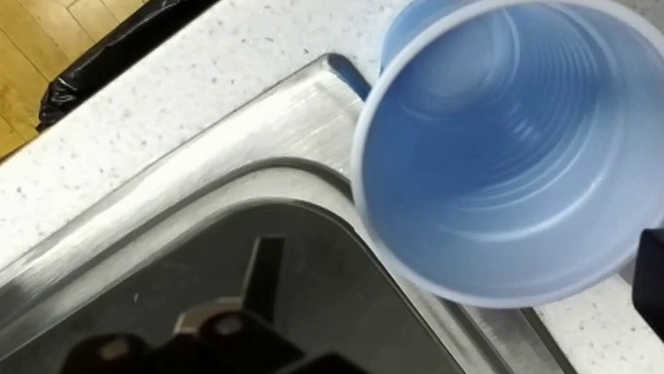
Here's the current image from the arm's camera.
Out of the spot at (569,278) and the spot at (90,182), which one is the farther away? The spot at (90,182), I'd say.
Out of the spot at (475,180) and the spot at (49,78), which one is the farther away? The spot at (49,78), I'd say.
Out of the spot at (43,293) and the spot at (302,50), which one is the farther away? The spot at (43,293), I'd say.
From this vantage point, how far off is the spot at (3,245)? The camera is 32.6 cm from the spot at (3,245).
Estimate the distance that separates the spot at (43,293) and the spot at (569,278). It comes to 26.0 cm.
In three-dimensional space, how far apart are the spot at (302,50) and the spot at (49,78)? I'd say 104.1 cm.
